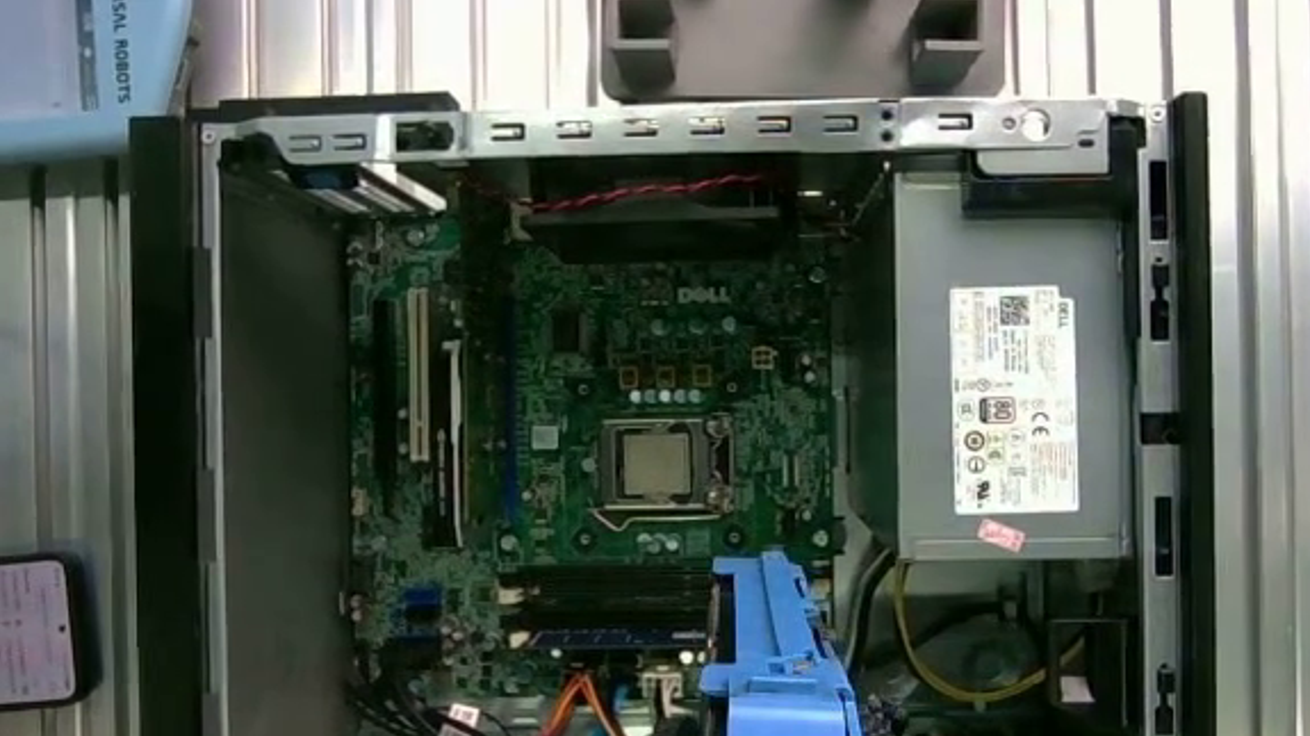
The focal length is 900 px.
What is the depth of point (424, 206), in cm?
43.9
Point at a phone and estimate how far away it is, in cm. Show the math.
Position in the image: (44, 664)
Edge pixels: (44, 554), (44, 707)
Span in pixels = 707 - 554 = 153 px
True span ~ 7.9 cm
Distance from the camera = focal length * true span / span in pixels = 900 * 7.9 / 153 = 46.5 cm
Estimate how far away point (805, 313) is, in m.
0.451
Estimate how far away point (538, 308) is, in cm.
45.4
